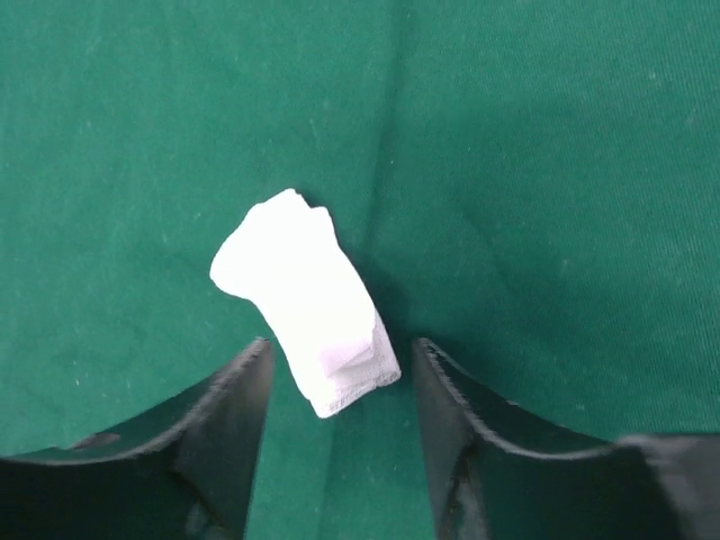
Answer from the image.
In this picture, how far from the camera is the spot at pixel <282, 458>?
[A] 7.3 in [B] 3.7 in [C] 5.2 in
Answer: [A]
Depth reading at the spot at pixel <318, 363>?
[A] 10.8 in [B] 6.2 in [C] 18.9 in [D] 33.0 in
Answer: [B]
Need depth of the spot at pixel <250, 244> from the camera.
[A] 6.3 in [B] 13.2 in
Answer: [A]
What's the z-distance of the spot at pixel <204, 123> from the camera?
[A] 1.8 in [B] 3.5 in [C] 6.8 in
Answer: [C]
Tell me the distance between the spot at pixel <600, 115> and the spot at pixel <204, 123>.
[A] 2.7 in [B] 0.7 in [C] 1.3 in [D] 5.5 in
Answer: [D]
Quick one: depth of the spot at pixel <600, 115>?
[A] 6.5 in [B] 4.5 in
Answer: [B]
